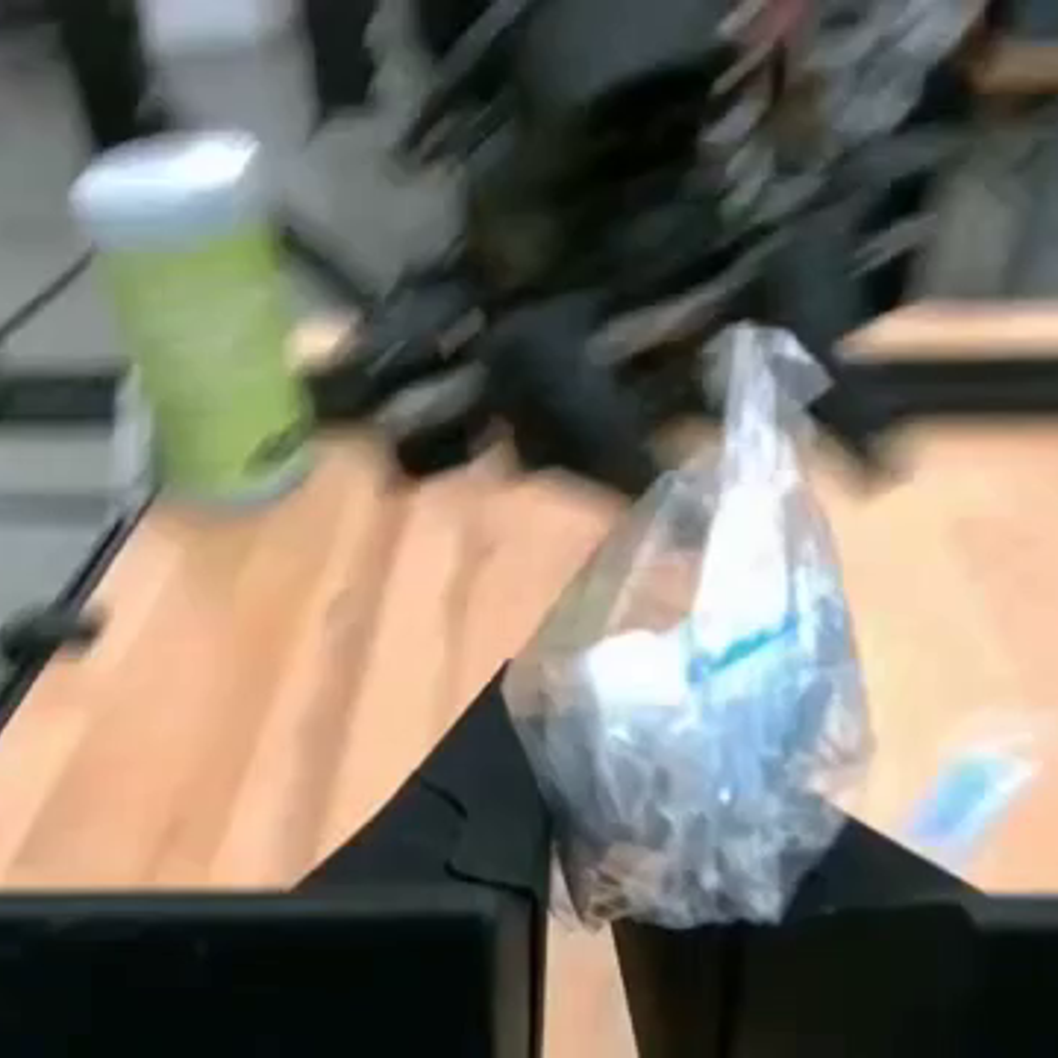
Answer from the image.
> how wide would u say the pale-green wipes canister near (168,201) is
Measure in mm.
Close to 101 mm.
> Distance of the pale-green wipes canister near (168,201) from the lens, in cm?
51.3 cm or so.
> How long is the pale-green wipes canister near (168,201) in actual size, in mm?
About 226 mm.
